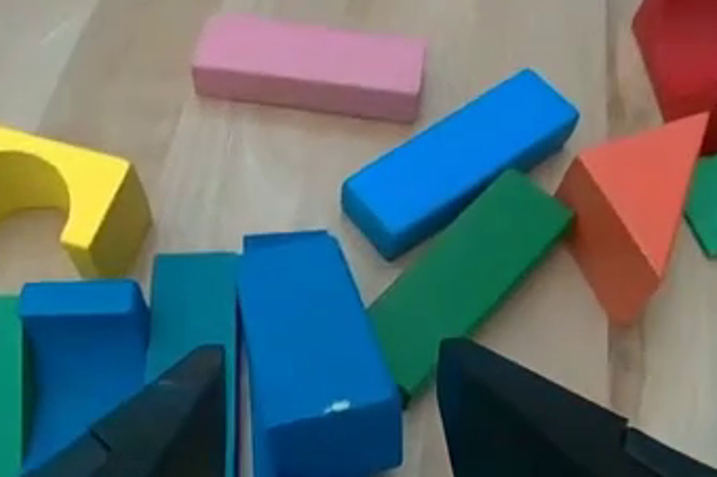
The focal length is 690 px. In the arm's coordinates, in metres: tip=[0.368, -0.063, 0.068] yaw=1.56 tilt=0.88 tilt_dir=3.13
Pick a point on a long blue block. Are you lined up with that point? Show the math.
Long blue block: at (313, 364)
Where the gripper would land if it went straight down: (312, 456)
Offset right in the picture ≈ 0.001 m
Offset up in the picture ≈ 0.019 m
Picture right, in the arm's axes = (cos(yaw), sin(yaw)) = (cos(1.56), sin(1.56)) = (0.011, 1.000)
Picture up, in the arm's axes = (-sin(yaw), cos(yaw)) = (-1.000, 0.011)
Move = offset right * picture right + offset up * picture up = 0.001 * (0.011, 1.000) + 0.019 * (-1.000, 0.011) = (-0.019, 0.001) m
Target = tip + move = (0.368, -0.063) + (-0.019, 0.001) = (0.349, -0.062) m
Length of the move = sqrt((-0.019)^2 + 0.001^2) = 0.019 m
Lined up (within 0.02 m)? 0.019 < 0.02, so yes
